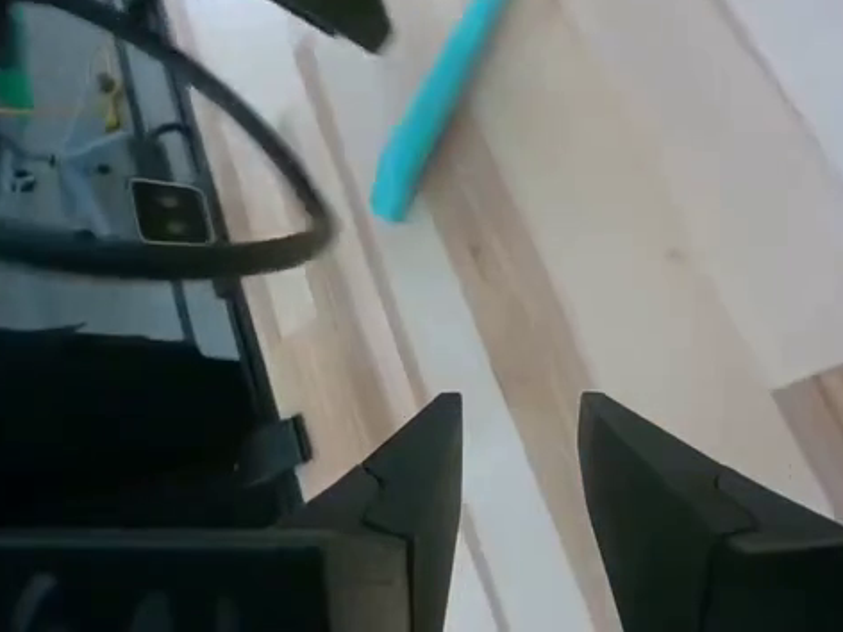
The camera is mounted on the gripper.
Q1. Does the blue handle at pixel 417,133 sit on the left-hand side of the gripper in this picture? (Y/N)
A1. Y

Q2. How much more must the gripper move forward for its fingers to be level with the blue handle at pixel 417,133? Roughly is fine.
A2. 0.16 m

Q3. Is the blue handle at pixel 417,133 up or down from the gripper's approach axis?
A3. up

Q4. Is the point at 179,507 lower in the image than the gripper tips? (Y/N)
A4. Y

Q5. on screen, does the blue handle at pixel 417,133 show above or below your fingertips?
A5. above

